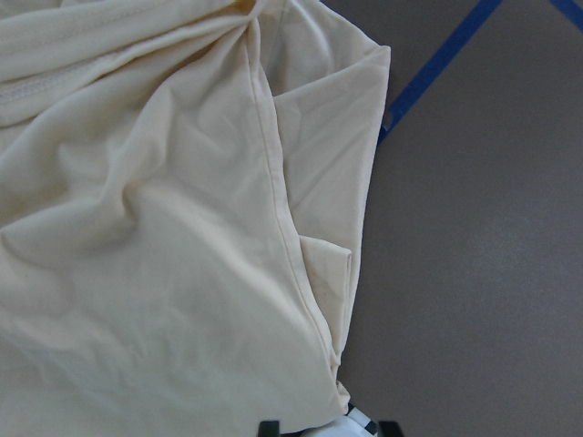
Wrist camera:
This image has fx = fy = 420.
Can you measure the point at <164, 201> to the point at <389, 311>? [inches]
Approximately 5.6in.

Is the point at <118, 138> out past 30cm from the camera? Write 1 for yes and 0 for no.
0

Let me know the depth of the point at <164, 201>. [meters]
Approximately 0.225m.

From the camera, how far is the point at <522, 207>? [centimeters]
24.9cm or so.

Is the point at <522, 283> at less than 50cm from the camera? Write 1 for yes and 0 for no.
1

